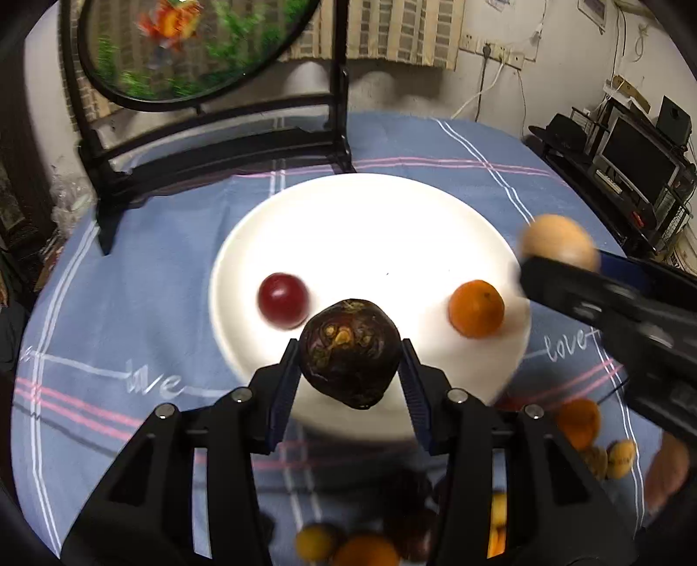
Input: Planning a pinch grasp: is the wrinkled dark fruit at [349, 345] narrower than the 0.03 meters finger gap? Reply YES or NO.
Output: NO
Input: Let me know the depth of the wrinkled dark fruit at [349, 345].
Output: Roughly 0.10 meters from the viewpoint.
